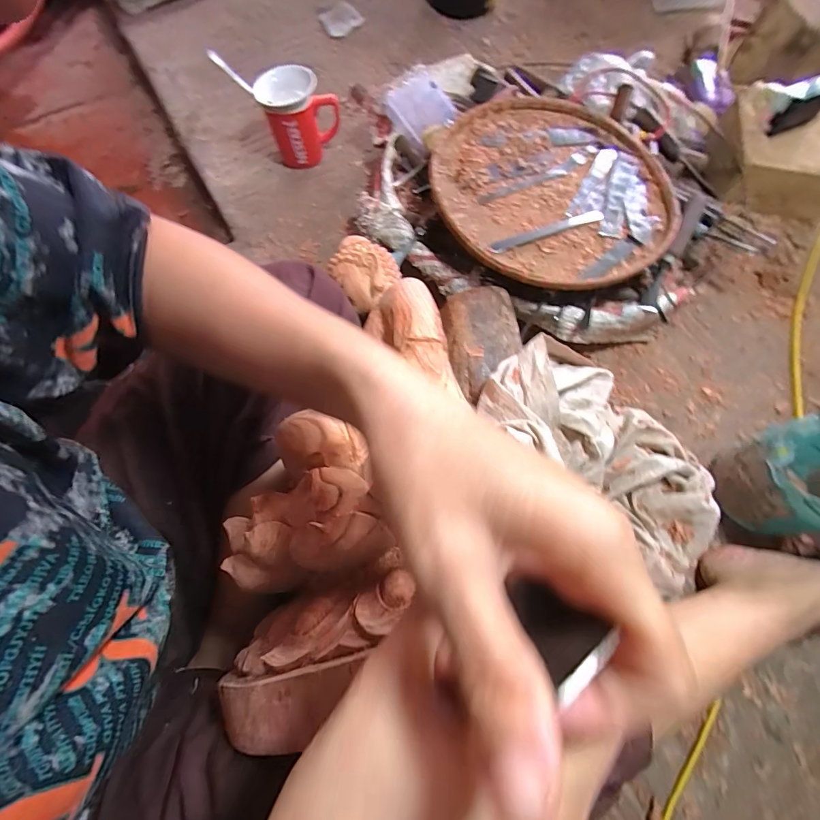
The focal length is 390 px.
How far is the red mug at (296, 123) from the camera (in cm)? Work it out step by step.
Edges: (274, 67), (317, 165)
Actual size: about 17.0 cm
Apparent size = sqrt((317 - 274)^2 + (165 - 67)^2) = 107 px
Distance from the camera = focal length * actual size / apparent size = 390 * 17.0 / 107 = 62.0 cm
